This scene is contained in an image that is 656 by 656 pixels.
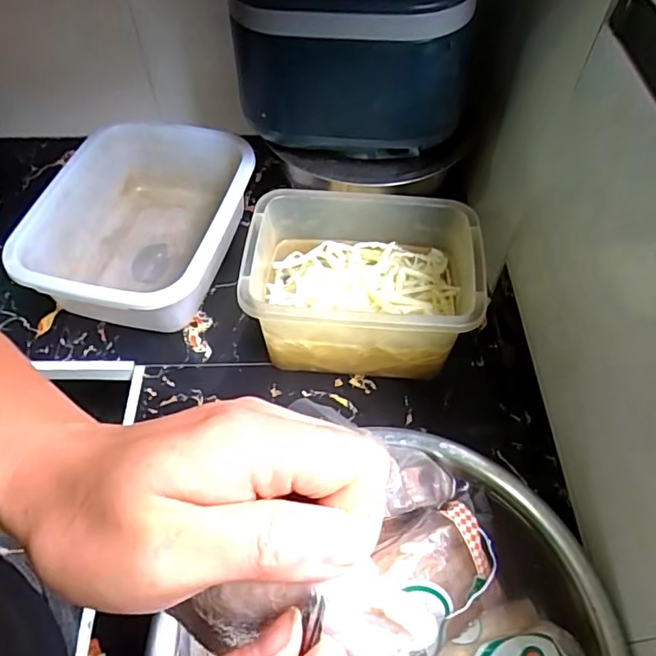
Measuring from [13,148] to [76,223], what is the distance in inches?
10.05

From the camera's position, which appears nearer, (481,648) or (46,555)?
(46,555)

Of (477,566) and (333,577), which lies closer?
(333,577)

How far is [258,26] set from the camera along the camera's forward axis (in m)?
0.514

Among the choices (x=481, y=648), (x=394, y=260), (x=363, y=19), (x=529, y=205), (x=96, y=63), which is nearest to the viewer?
(x=481, y=648)

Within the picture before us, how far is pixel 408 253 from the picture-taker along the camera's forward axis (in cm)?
64.0

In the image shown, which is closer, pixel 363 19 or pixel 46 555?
pixel 46 555

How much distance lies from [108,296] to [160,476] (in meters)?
0.499

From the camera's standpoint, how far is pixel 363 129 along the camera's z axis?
1.904ft

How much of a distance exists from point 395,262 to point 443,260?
0.184 feet

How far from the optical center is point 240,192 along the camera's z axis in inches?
25.61

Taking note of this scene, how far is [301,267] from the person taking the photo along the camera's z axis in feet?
2.165

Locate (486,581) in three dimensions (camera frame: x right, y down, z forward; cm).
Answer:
(12.8, 20.4, 43.5)

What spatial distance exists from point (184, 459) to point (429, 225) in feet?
1.674

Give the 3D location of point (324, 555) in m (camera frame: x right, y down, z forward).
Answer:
(-0.001, 0.067, 0.160)

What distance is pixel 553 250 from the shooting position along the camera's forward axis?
1.876 feet

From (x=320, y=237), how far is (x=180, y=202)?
26.8 centimetres

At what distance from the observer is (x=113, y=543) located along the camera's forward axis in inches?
6.03

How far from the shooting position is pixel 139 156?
0.770 meters

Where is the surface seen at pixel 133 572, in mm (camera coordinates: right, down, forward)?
(-54, 68, 150)

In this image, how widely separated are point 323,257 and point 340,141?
13.7 centimetres

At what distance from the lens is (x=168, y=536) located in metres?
0.151

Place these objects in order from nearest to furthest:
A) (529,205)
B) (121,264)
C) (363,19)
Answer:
(363,19) → (529,205) → (121,264)
